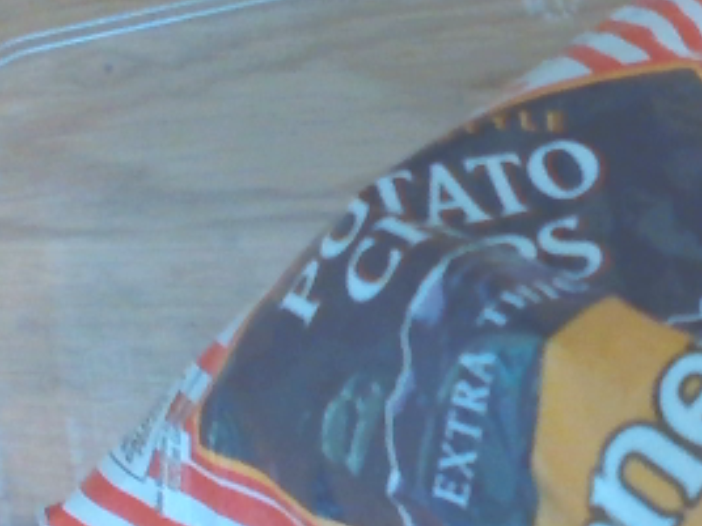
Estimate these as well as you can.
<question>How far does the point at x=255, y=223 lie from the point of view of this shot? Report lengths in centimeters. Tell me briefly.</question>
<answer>In camera coordinates, the point at x=255, y=223 has a depth of 29.2 cm.</answer>
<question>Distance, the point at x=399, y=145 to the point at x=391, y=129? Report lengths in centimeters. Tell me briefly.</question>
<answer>distance from the point at x=399, y=145 to the point at x=391, y=129 is roughly 0.3 cm</answer>
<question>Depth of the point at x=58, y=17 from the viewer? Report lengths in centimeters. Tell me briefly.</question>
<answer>Along the camera's viewing axis, the point at x=58, y=17 is 30.1 cm out.</answer>
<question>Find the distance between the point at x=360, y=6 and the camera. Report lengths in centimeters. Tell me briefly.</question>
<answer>Measured from the camera, the point at x=360, y=6 is 29.2 cm away.</answer>
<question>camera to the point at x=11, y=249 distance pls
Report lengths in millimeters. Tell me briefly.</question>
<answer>The estimated depth of the point at x=11, y=249 from the camera is 299 mm.</answer>
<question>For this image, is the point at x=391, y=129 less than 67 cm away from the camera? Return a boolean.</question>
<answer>true</answer>
